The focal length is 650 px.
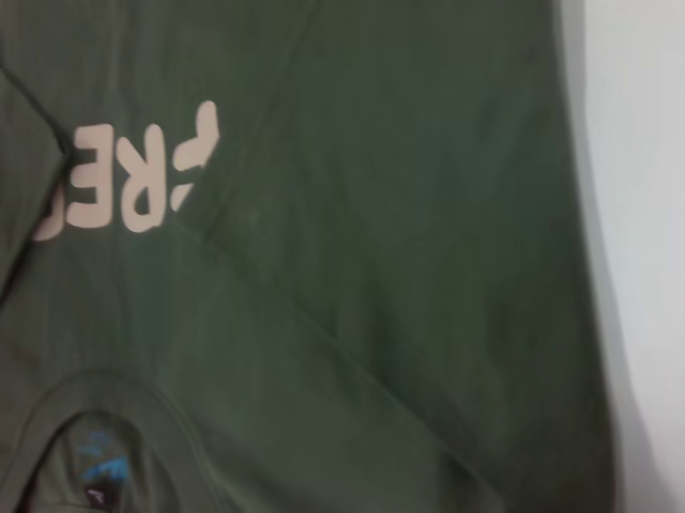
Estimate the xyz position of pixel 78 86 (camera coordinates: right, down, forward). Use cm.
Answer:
(-14.5, -9.3, 35.1)

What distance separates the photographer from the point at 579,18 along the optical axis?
0.682 ft

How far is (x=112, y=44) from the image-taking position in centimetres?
33.6

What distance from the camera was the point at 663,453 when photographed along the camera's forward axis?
0.623 ft

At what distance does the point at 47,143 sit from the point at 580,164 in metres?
0.286

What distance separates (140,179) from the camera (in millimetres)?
321

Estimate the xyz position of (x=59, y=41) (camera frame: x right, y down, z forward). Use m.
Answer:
(-0.160, -0.121, 0.363)

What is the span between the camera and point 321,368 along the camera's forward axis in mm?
258

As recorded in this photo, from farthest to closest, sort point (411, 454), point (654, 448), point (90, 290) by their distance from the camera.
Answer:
point (90, 290) → point (411, 454) → point (654, 448)

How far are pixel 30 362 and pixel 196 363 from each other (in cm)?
13.0

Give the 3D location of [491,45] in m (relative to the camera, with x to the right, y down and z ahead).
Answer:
(0.049, -0.073, 0.223)

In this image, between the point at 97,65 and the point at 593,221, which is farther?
the point at 97,65

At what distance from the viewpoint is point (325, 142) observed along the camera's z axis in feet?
0.852

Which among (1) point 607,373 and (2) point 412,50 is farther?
(2) point 412,50

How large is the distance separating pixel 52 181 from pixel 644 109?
297 millimetres

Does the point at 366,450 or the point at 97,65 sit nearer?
the point at 366,450

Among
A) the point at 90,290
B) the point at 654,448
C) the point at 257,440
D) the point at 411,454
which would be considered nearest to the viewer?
the point at 654,448

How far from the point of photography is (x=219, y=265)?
0.954 ft

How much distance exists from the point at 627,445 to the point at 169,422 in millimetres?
200

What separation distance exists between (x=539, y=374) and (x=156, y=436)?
187 millimetres

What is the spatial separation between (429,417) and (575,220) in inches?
3.34

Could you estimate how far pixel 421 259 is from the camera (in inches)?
9.25

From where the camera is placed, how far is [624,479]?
0.641 ft
